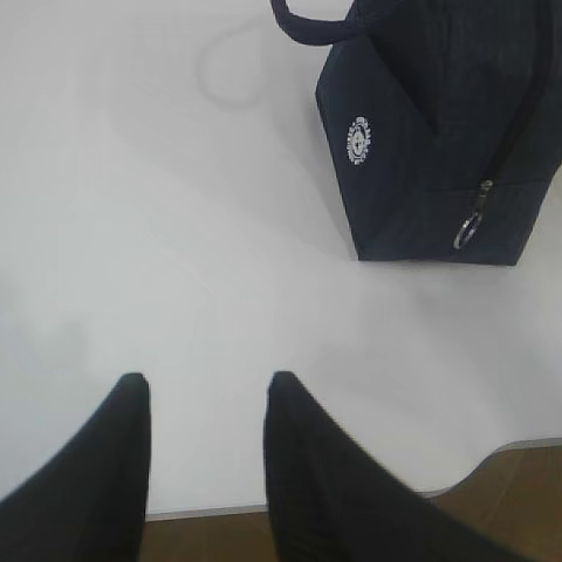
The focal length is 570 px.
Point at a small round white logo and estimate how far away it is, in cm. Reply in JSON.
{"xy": [361, 139], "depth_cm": 41.0}
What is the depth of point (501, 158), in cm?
31.9
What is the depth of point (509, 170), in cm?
32.5
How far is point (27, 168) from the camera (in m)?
0.486
